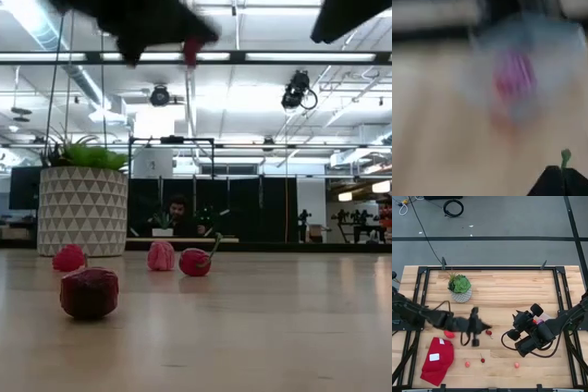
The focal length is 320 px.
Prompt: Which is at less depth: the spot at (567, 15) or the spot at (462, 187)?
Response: The spot at (462, 187)

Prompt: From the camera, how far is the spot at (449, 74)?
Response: 534 mm

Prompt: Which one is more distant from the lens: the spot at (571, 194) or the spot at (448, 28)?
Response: The spot at (448, 28)

